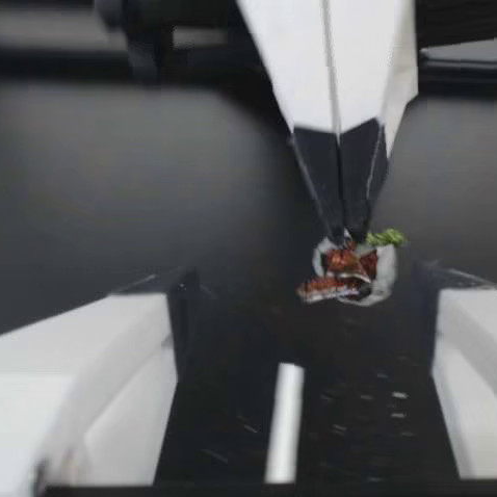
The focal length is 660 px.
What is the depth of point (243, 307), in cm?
40.0
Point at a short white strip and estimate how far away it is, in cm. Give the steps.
Location: (284, 442)
Edge pixels: (272, 423), (298, 425)
Apparent size = sqrt((298 - 272)**2 + (425 - 423)**2) = 26 px
True size ~ 1.4 cm
Depth = focal length * true size / apparent size = 660 * 1.4 / 26 = 35.5 cm
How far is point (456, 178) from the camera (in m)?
0.503
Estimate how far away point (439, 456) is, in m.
0.333
